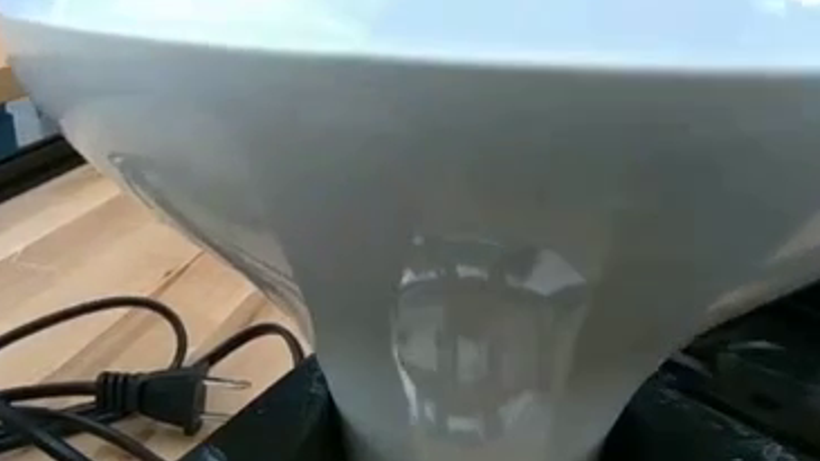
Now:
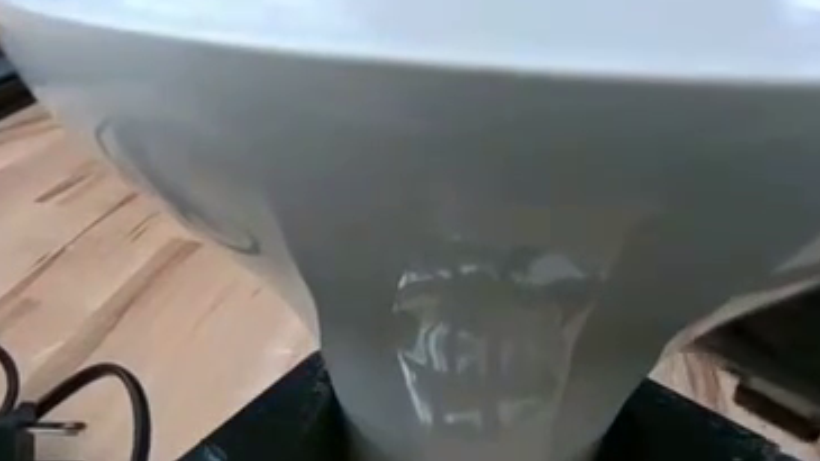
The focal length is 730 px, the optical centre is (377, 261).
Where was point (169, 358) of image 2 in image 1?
hidden
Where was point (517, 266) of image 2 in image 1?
on the gripper
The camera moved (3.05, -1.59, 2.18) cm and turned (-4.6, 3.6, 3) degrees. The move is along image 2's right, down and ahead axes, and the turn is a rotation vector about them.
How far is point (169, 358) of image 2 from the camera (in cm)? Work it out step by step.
In image 1: hidden, so can't triangulate
Depth ~ 28.8 cm
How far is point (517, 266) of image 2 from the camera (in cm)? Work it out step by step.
In image 1: it moves with the camera, so can't triangulate
Depth ~ 5.6 cm
